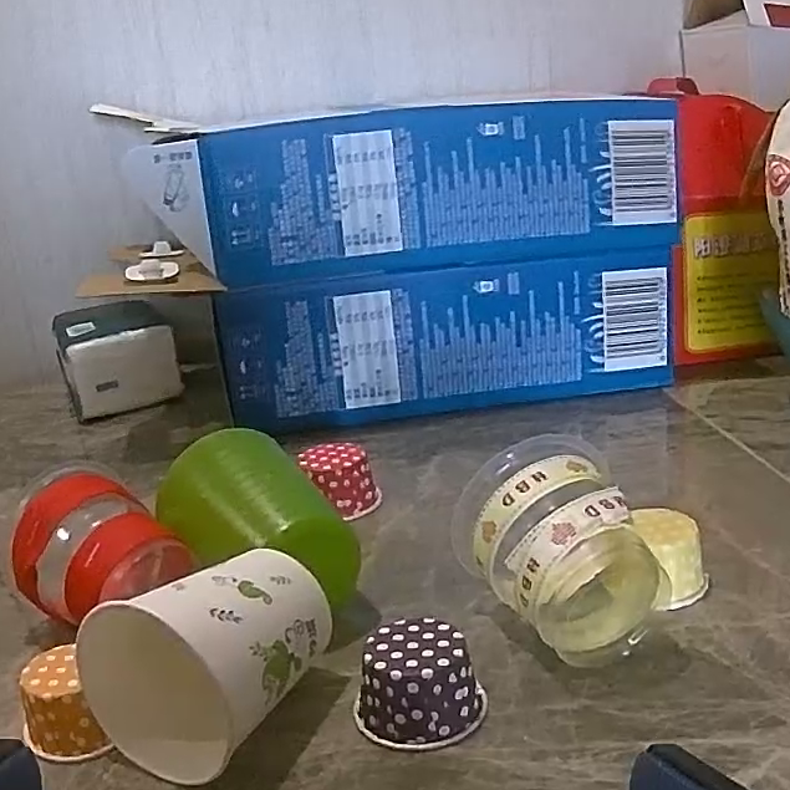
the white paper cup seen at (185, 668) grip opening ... 0.060 m
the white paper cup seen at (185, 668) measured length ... 0.094 m
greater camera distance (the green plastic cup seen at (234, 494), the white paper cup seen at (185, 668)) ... the green plastic cup
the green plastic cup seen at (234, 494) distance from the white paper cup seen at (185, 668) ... 0.113 m
